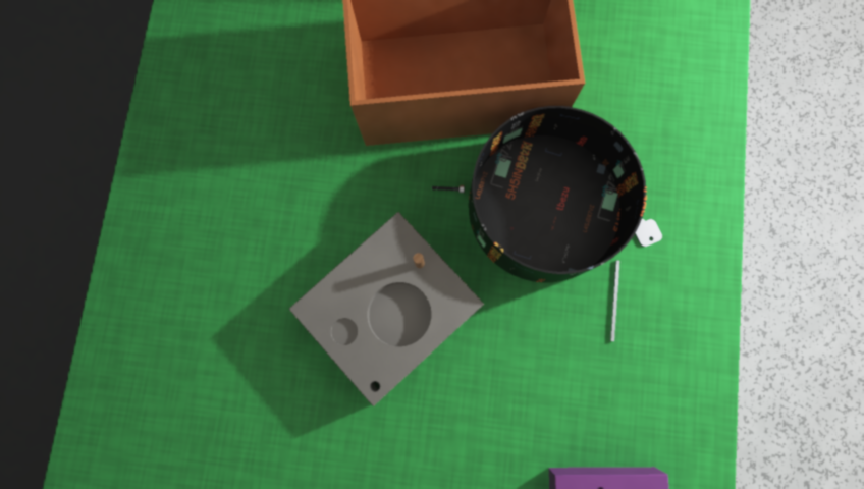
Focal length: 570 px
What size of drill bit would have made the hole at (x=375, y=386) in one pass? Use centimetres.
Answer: 0.8
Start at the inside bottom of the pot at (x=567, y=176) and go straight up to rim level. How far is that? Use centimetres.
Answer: 5.5
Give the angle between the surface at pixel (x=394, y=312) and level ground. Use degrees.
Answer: 0
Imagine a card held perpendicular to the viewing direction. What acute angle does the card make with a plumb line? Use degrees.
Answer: 80
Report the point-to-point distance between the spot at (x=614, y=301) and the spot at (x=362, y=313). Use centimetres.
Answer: 19.4
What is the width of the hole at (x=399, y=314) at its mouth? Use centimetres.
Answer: 4.7
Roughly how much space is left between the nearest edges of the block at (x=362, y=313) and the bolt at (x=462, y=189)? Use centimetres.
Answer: 3.4
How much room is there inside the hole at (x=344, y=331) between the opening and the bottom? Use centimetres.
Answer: 0.4
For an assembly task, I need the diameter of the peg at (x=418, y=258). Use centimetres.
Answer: 0.7
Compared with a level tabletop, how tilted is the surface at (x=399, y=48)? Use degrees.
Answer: 0
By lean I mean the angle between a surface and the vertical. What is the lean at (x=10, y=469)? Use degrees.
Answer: 0
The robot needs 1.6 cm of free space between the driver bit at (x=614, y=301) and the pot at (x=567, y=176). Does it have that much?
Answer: No.
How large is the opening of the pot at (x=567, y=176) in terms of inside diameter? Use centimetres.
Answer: 11.9
